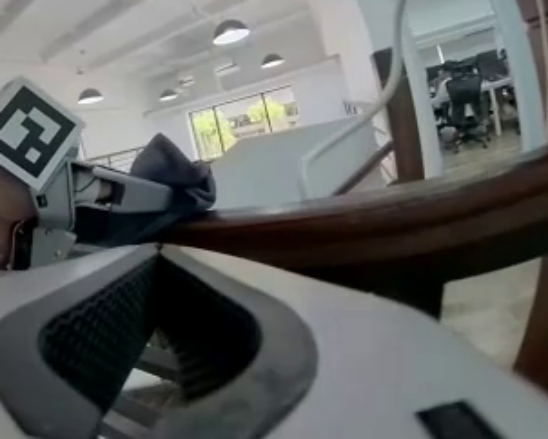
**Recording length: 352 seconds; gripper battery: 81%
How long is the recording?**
The recording is 352 seconds long.

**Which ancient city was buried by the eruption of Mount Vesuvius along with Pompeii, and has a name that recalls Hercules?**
Herculaneum

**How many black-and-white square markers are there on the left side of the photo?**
There is one black-and-white square marker.

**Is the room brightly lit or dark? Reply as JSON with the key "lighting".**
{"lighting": "bright"}

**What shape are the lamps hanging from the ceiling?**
Dome-shaped

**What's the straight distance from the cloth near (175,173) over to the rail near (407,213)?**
0.2 m

